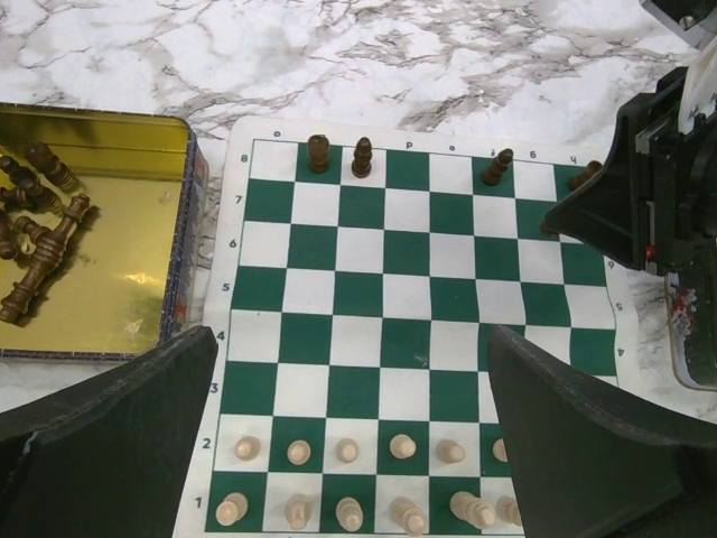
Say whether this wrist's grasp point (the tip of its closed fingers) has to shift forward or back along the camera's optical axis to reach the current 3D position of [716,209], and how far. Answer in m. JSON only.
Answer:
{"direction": "forward", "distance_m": 0.078}

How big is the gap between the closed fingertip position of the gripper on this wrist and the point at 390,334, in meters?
0.217

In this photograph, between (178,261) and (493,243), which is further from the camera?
(493,243)

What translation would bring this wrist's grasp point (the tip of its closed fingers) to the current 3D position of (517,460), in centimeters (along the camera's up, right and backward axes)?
(-2.7, 4.2, 3.2)

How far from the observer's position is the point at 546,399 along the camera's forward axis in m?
0.099

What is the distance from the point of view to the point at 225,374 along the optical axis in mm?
346

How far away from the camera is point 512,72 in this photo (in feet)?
1.484

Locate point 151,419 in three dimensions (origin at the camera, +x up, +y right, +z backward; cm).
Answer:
(-3.3, -4.5, -10.6)

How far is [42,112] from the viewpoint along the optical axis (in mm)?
343

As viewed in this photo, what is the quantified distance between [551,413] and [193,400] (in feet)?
0.296

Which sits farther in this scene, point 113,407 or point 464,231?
point 464,231

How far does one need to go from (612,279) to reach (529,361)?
0.329m

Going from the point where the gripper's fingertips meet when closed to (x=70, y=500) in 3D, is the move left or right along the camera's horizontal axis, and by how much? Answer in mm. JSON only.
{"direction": "left", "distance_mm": 44}

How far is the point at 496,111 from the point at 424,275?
6.87 inches

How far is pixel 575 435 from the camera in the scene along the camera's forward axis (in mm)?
85

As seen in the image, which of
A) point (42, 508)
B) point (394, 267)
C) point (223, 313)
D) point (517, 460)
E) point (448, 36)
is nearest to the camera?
point (42, 508)

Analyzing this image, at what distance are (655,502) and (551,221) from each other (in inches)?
11.69

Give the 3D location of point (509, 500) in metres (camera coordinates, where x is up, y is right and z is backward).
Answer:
(-0.162, 0.106, -0.333)

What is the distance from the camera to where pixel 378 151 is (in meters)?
0.412

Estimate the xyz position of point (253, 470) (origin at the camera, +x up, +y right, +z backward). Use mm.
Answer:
(-136, -71, -328)

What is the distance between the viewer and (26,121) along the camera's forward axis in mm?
351

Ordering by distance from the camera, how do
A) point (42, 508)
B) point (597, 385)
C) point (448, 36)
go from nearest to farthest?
point (42, 508) < point (597, 385) < point (448, 36)

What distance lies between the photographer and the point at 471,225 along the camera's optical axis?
39.7cm

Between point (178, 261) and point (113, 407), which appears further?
point (178, 261)

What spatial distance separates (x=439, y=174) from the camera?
1.345 ft

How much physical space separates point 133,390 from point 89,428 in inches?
0.62

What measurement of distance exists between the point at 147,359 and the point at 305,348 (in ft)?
0.803
